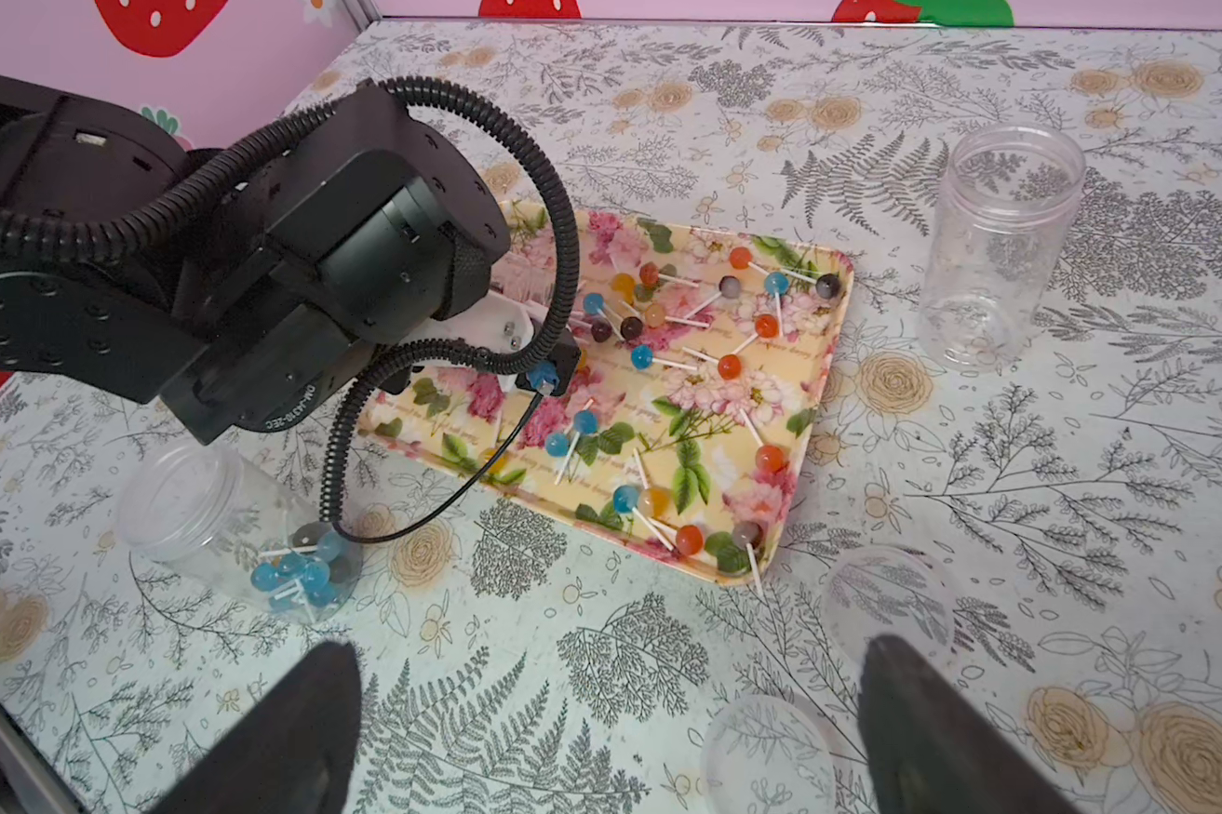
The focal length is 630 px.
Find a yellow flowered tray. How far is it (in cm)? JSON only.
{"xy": [667, 414], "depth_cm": 37.8}
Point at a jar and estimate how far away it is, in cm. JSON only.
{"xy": [1009, 189], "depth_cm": 29.2}
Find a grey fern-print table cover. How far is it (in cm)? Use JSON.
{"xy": [1201, 511], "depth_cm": 28.3}
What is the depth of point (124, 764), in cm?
34.5
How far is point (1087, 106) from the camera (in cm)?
43.9
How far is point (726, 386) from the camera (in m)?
0.379
